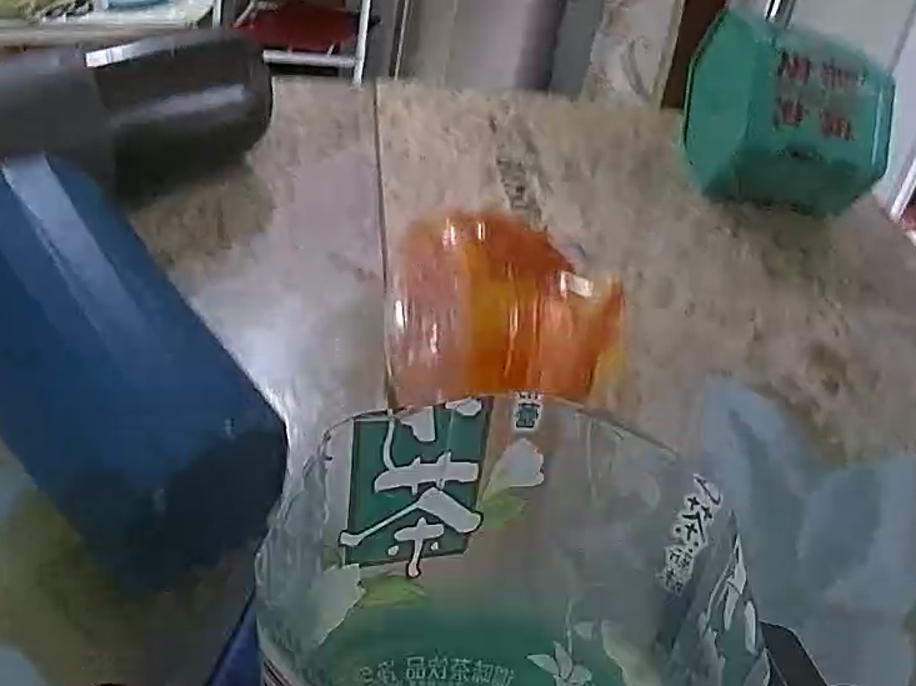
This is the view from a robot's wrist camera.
> Counting items across the picture from one side, which side, right or left, should you count from for the orange plastic cup to be counted before the dark flask? Format: JSON
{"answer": "right"}
> If you removed whichever of the orange plastic cup or the dark flask is further right in the image, which would remain? Format: JSON
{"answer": "the dark flask"}
> Cutting away the image from the top down, is the orange plastic cup gone before the dark flask? Format: JSON
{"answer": "no"}
